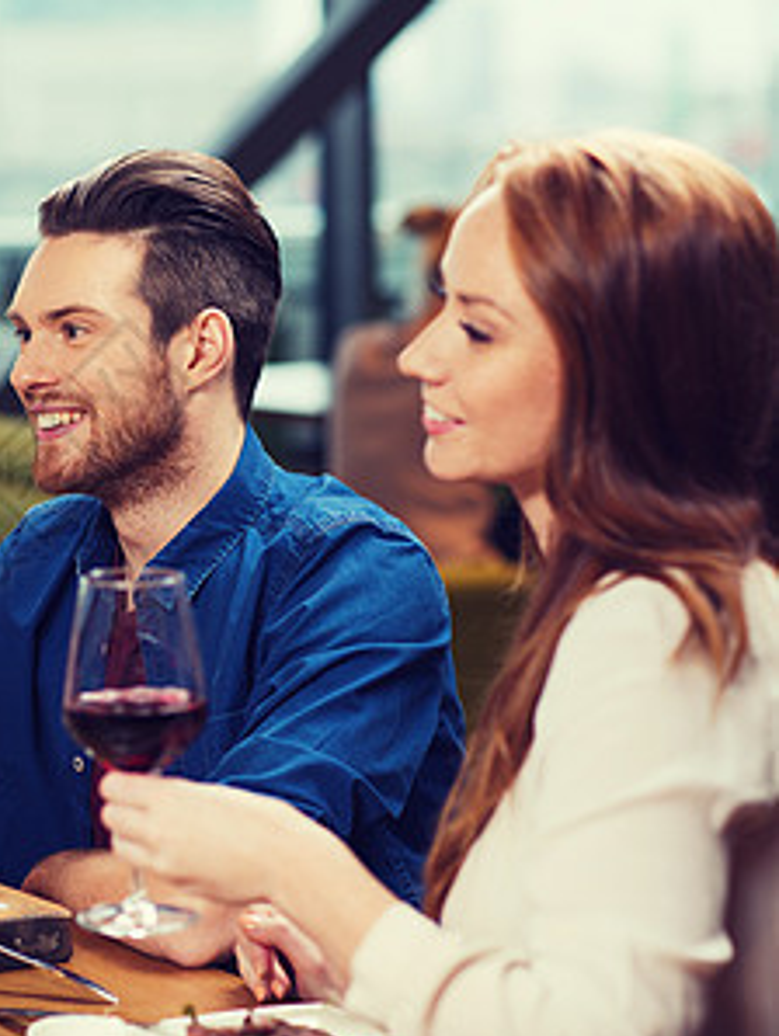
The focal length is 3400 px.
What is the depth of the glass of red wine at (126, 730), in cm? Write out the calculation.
Edge pixels: (128, 568), (128, 942)
True size ~ 21.2 cm
Size in pixels = 942 - 568 = 374 px
Distance = focal length * true size / size in pixels = 3400 * 21.2 / 374 = 192.7 cm
